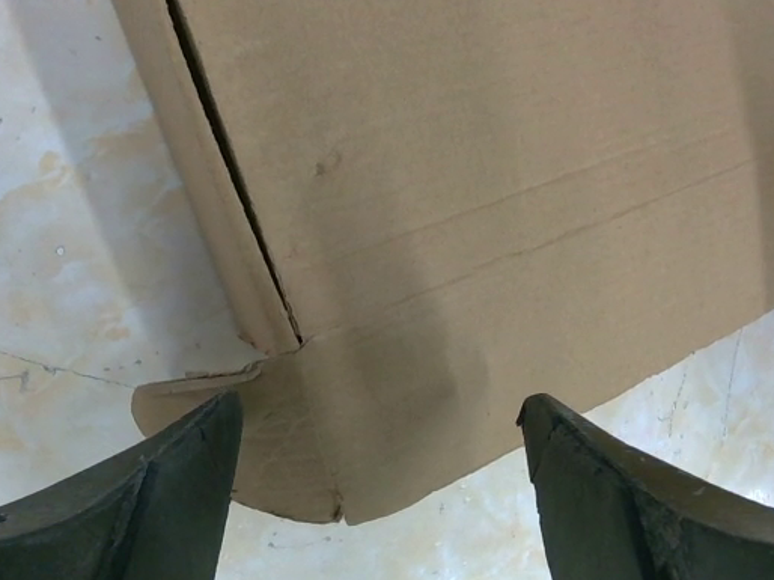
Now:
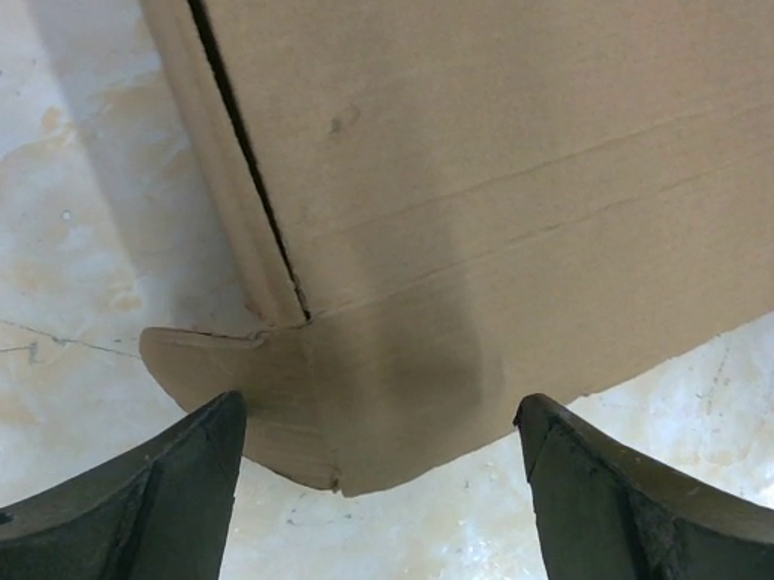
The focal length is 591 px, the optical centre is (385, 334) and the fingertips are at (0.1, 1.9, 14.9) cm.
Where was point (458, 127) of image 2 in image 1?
[425, 170]
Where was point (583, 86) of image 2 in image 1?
[538, 128]
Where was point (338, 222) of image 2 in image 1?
[325, 254]
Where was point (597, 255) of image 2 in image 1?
[562, 278]
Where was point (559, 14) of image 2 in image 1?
[514, 66]
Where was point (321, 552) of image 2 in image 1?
[301, 574]
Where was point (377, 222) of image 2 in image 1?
[354, 254]
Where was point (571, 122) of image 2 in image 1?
[529, 160]
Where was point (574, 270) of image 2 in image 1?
[543, 292]
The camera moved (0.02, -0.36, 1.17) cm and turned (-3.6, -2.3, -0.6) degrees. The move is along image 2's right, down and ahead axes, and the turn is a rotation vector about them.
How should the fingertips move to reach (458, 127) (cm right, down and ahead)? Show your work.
Same point in image 1: (425, 170)
Lens distortion: small
Without the rotation = (425, 170) rotated by (3.6, 2.3, 0.6) degrees = (452, 129)
Shift in x = 452 - 458 = -6 px, too small to triangulate
Estimated depth ≈ 13.7 cm
Right of the camera = (x - centre x) · depth / focal length = (458 - 385) · 13.7 / 591 = 1.7 cm
Down from the camera = (y - centre y) · depth / focal length = (127 - 334) · 13.7 / 591 = -4.8 cm
From the fingertips = (right, down, depth) - fingertips = (1.7, -4.8, 13.7) - (0.1, 1.9, 14.9) = (1.6, -6.7, -1.2) cm
Between the fingers? no
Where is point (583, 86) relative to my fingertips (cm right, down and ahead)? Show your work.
Same point in image 1: (538, 128)
Lens distortion: small
Without the rotation = (538, 128) rotated by (3.6, 2.3, 0.6) degrees = (570, 84)
Shift in x = 570 - 583 = -13 px
Pixels from centre = 570 - 385 = 185 px
Depth = (focal length · move right - pixels from centre · move ahead) / shift = (591 · 0.02 - 185 · 1.17) / (-13) = (11.82 - 216.45) / (-13) = -204.63 / (-13) = 15.7 cm
Right of the camera = (x - centre x) · depth / focal length = (583 - 385) · 15.7 / 591 = 5.3 cm
Down from the camera = (y - centre y) · depth / focal length = (86 - 334) · 15.7 / 591 = -6.6 cm
From the fingertips = (right, down, depth) - fingertips = (5.3, -6.6, 15.7) - (0.1, 1.9, 14.9) = (5.2, -8.5, 0.8) cm
Between the fingers? no
